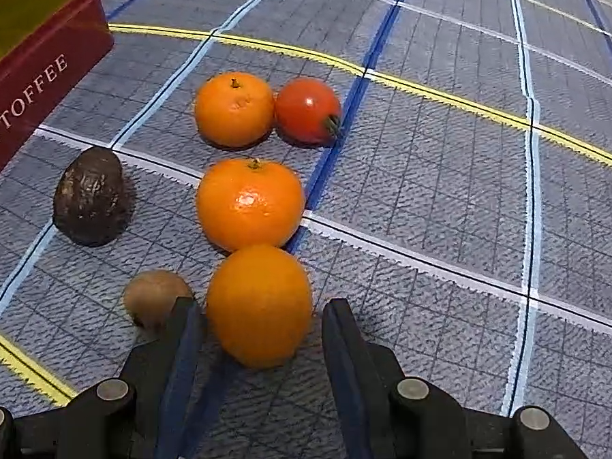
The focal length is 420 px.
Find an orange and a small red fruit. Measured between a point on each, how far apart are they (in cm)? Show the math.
Orange: pixel (261, 294), depth: about 12.2 cm
Small red fruit: pixel (306, 107), depth: about 18.4 cm
Gap across the image: about 7.3 cm
Depth gap = 18.4 - 12.2 = 6.2 cm
Straight-line distance = sqrt(gap across the image^2 + depth gap^2) = sqrt(7.3^2 + 6.2^2) = 9.6 cm
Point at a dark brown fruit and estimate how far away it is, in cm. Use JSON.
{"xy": [94, 199], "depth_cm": 15.6}
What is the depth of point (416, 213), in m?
0.174
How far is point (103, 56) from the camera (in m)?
0.264
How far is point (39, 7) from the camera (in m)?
0.270
